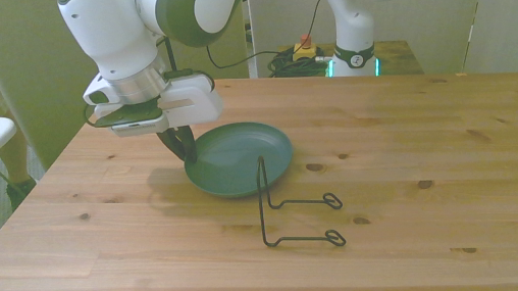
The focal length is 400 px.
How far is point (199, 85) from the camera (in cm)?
59.4
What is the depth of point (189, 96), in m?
0.599
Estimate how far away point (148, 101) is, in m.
0.596
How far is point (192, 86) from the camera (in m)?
0.587
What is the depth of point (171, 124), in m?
0.642
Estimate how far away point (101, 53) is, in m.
0.522
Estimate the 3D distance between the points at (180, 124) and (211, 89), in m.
0.087
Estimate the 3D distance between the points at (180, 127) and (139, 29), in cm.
18.2
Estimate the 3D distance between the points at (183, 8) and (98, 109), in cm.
24.7
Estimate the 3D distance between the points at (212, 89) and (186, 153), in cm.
14.9
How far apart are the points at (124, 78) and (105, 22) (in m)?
0.083
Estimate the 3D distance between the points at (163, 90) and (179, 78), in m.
0.031
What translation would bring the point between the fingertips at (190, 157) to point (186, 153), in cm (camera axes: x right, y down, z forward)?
-0.1, -1.0, -2.4
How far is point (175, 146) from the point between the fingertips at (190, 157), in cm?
4.5
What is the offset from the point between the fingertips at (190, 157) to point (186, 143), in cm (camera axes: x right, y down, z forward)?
0.4, -3.0, -4.3
